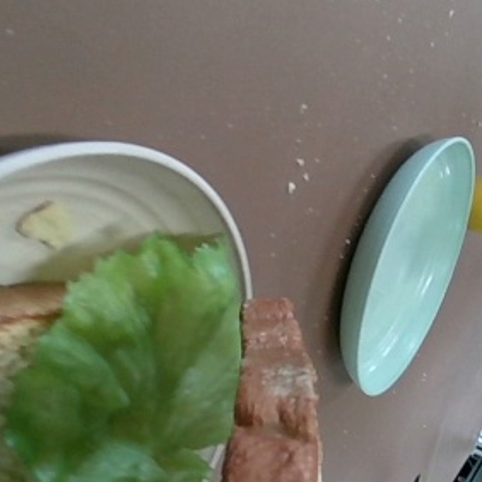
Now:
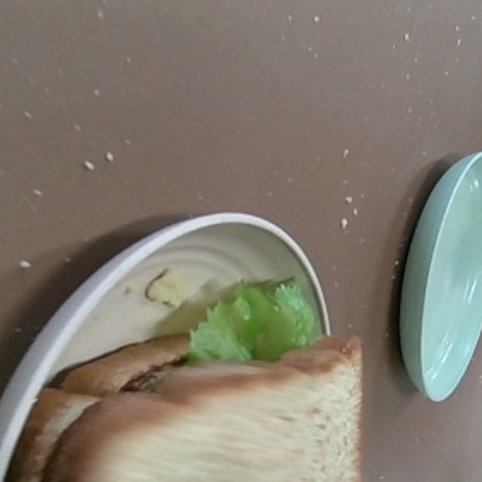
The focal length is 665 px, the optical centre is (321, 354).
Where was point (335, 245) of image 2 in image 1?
[277, 210]
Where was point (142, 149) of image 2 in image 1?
[31, 45]
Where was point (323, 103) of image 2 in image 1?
[283, 43]
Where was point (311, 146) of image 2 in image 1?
[262, 90]
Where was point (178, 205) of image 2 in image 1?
[76, 127]
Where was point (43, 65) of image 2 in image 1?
out of view
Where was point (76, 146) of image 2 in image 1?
out of view
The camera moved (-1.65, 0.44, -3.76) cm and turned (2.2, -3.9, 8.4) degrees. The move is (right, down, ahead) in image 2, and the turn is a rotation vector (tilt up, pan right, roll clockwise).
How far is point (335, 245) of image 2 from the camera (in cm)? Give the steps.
In image 1: (277, 210)
Lens distortion: small
With the camera's turn undone = (277, 210) rotated by (-2.2, 3.9, -8.4) degrees = (304, 241)
Parallax in x = 304 - 335 = -31 px
Pixels from centre = 304 - 321 = -17 px
Depth = (focal length · move right - pixels from centre · move ahead) / parallax = (665 · (-1.65) - (-17) · (-3.76)) / (-31) = (-1097.25 - 63.92) / (-31) = -1161.17 / (-31) = 37.5 cm
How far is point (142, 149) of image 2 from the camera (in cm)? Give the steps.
In image 1: (31, 45)
Lens distortion: small
With the camera's turn undone = (31, 45) rotated by (-2.2, 3.9, -8.4) degrees = (49, 124)
Parallax in x = 49 - 142 = -93 px
Pixels from centre = 49 - 321 = -272 px
Depth = (focal length · move right - pixels from centre · move ahead) / parallax = (665 · (-1.65) - (-272) · (-3.76)) / (-93) = (-1097.25 - 1022.72) / (-93) = -2119.97 / (-93) = 22.8 cm
